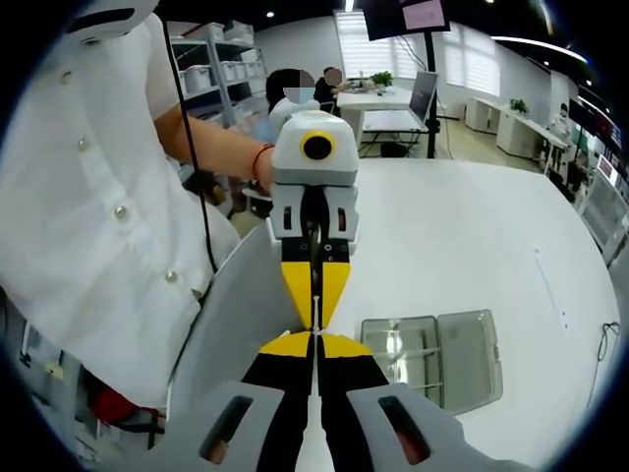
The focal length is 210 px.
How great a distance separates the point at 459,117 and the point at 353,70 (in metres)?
2.602

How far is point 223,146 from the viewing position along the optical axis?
259 millimetres

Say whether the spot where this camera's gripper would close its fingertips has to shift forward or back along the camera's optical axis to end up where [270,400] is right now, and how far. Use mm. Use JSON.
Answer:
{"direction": "back", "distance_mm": 76}

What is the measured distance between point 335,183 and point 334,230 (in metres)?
0.049

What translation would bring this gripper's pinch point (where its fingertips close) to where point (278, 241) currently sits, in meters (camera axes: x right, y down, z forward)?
(-0.032, -0.061, 0.035)

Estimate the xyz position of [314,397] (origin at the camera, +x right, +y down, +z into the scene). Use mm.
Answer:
(0, 233, 245)

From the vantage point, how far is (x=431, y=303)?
316 mm

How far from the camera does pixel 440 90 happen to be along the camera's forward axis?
301.4cm

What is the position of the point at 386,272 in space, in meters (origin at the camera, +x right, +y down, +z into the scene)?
(0.137, 0.062, 0.380)

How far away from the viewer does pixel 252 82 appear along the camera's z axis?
2.424 m

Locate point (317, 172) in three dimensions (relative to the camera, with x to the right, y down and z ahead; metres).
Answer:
(0.002, -0.059, 0.175)

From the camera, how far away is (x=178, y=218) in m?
0.201

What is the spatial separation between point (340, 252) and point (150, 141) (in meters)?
0.245

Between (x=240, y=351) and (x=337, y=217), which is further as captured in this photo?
(x=240, y=351)

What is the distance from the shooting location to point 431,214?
1.532 ft

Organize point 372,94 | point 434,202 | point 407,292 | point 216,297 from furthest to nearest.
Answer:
point 372,94
point 434,202
point 407,292
point 216,297

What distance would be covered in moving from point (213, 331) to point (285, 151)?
22.7 cm

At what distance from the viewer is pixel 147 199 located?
0.158 m

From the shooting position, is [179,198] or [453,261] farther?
[453,261]

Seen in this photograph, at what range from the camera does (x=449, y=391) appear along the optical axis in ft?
0.612

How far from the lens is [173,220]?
0.630ft

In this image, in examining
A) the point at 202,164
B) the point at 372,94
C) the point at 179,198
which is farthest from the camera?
the point at 372,94

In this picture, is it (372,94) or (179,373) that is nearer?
(179,373)

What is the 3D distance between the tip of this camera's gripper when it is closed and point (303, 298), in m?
0.028

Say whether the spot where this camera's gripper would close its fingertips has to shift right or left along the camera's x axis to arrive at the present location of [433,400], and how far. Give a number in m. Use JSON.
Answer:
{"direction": "right", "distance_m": 0.159}

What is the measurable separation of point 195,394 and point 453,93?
540.9cm

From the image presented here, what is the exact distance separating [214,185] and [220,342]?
6.096 ft
